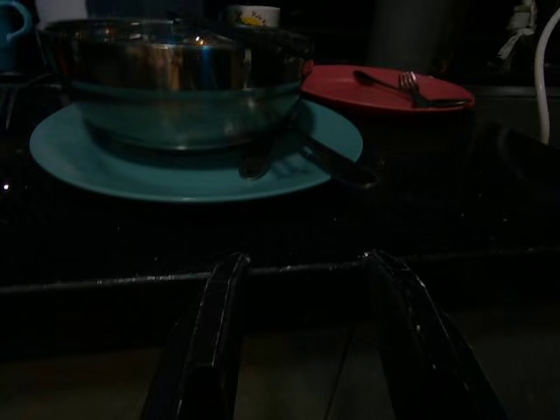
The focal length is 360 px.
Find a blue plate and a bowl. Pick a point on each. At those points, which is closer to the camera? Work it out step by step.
Blue plate: at (106, 166), depth ~ 22.0 cm
Bowl: at (164, 107), depth ~ 19.1 cm
Comparison: 19.1 < 22.0
Closer to the camera: bowl
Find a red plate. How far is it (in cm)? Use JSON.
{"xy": [343, 91], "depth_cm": 44.5}
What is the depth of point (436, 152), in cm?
29.7
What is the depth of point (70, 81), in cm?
19.5
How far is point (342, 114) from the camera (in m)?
0.35
